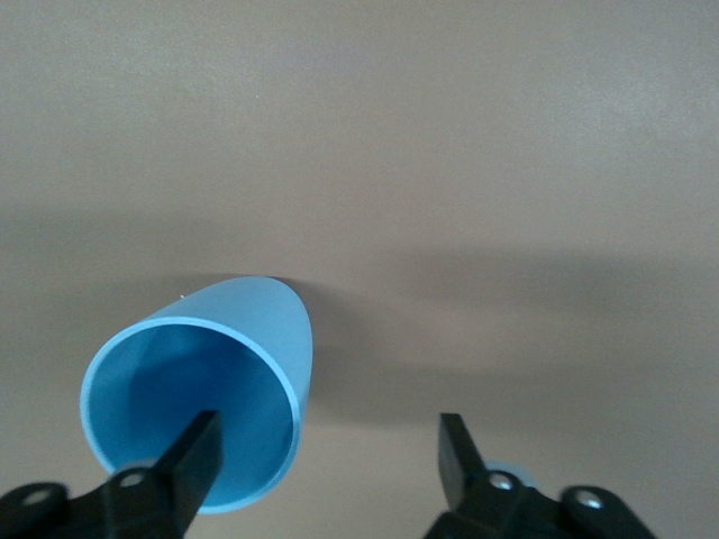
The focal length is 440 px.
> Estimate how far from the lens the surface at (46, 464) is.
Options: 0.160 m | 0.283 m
0.283 m
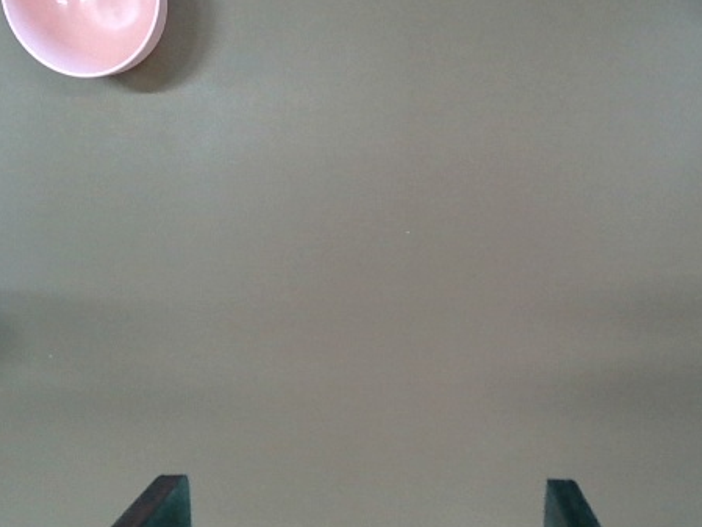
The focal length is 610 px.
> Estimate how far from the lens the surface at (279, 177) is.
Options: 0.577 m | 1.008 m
0.577 m
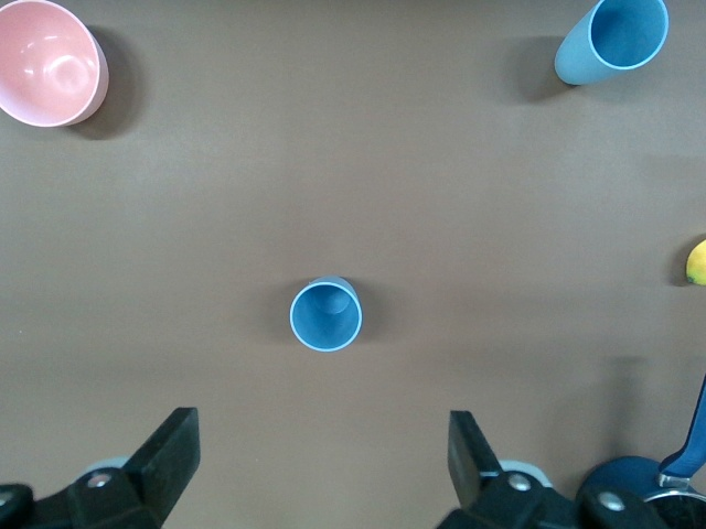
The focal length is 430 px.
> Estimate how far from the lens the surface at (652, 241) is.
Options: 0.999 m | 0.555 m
0.555 m
